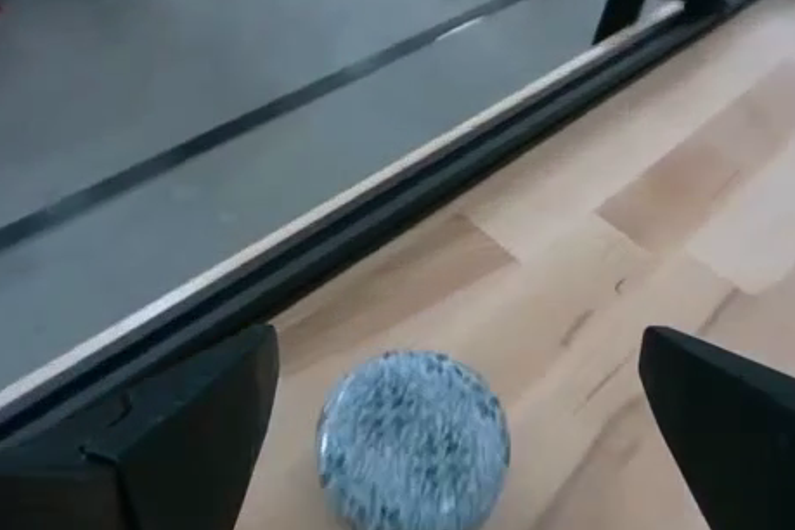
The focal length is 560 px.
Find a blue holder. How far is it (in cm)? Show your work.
Position in the image: (413, 447)
Edge pixels: (317, 458), (507, 447)
Span in pixels = sqrt((507 - 317)^2 + (458 - 447)^2) = 190 px
Real span ≈ 5.9 cm
Distance from the camera = focal length * real span / span in pixels = 560 * 5.9 / 190 = 17.4 cm
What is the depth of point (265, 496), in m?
0.198
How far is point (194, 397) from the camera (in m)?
0.075
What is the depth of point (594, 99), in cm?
34.2
